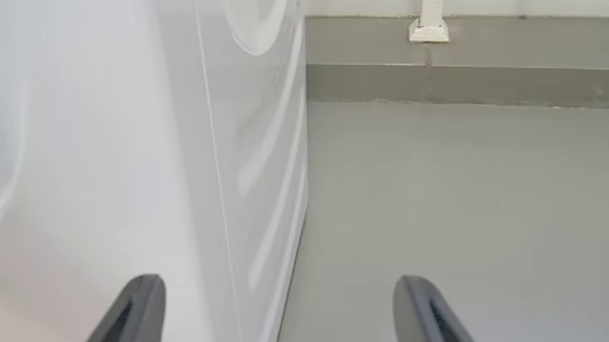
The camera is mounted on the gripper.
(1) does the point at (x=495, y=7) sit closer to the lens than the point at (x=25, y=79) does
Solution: no
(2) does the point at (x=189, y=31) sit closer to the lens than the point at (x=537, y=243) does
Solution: yes
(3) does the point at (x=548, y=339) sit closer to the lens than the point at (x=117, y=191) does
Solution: no
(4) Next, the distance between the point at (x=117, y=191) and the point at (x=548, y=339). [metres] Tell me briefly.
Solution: Roughly 0.476 meters.
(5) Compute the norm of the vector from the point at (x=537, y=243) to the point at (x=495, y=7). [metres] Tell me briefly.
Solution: Close to 0.545 meters.
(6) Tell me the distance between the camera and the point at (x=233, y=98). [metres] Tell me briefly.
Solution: Its depth is about 0.340 meters.
